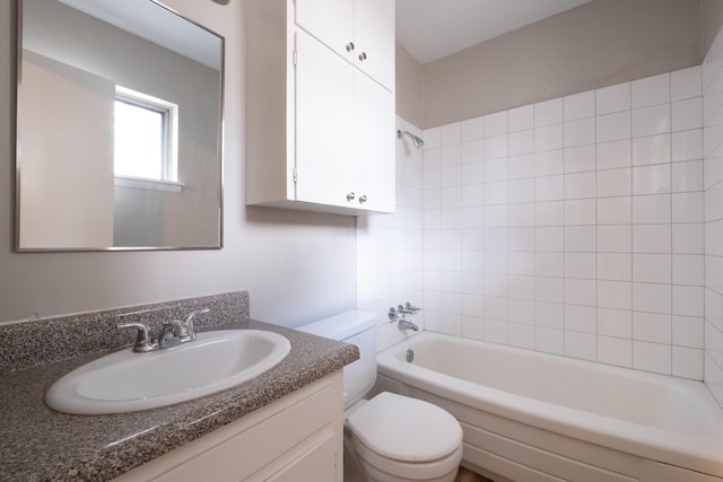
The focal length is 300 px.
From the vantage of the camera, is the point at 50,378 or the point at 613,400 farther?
the point at 613,400

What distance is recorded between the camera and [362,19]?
1.35m

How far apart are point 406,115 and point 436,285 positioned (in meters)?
1.31

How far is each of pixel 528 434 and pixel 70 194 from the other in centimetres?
188

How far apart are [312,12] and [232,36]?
331mm

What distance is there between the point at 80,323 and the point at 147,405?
0.48 m

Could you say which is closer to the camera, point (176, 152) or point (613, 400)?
point (176, 152)

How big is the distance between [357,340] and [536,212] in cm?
141

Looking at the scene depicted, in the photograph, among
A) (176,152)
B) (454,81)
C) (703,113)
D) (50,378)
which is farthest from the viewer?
(454,81)

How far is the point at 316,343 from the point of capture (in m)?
0.89

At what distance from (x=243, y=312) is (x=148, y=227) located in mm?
443

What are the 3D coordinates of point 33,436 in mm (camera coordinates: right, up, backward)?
(-503, -299, -459)

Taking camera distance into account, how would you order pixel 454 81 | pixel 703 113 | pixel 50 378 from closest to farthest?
pixel 50 378 → pixel 703 113 → pixel 454 81

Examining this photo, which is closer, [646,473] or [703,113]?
[646,473]

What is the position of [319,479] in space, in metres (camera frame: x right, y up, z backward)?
(-0.11, -0.63, -0.79)

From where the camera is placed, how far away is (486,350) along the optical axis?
205cm

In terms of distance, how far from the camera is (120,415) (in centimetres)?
52

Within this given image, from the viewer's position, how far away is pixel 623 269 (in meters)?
1.68

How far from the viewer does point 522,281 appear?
77.9 inches

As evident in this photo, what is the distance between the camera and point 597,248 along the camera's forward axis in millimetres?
1747

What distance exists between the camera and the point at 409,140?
227 cm

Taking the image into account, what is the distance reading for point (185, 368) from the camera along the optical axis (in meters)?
0.86

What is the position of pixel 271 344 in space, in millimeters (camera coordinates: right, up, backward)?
(-267, -310, -893)
